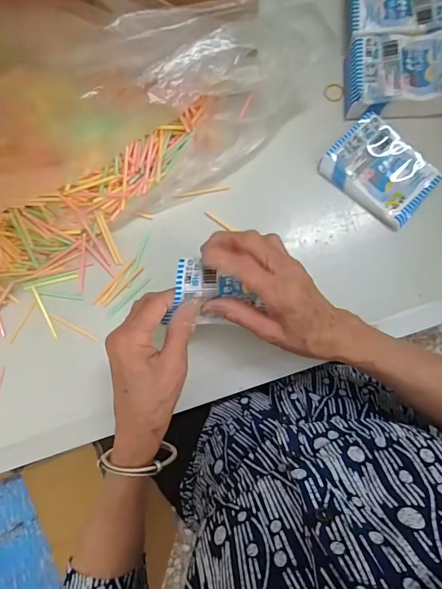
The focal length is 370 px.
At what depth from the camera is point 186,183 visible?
392mm

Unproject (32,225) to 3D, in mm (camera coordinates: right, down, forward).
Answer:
(-199, -72, 390)

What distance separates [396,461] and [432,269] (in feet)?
1.467

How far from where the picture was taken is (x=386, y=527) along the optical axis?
0.235 meters

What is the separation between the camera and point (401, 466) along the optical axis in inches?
10.94

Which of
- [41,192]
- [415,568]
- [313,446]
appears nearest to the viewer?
[415,568]

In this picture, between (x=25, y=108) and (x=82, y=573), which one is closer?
(x=82, y=573)

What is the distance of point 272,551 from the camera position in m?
0.257

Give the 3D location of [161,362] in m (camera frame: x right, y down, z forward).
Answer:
(-0.045, 0.052, 0.278)

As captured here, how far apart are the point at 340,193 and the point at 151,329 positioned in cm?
25.6

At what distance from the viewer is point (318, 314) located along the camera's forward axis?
0.982 feet

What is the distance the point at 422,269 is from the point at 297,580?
55.8 centimetres

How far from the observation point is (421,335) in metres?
0.976

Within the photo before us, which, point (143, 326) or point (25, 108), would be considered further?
point (25, 108)

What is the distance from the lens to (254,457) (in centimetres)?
36.0

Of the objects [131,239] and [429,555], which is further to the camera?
[131,239]

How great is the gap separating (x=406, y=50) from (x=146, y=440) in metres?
0.449

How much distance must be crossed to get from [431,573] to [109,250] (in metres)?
0.373

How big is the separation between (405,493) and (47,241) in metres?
0.393

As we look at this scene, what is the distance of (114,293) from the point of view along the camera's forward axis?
407 mm

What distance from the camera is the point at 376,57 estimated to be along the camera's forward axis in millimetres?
394

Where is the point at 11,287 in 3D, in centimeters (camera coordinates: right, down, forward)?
(-23.1, -0.7, 40.3)

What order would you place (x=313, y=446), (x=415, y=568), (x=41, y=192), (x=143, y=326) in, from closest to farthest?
(x=415, y=568), (x=143, y=326), (x=313, y=446), (x=41, y=192)
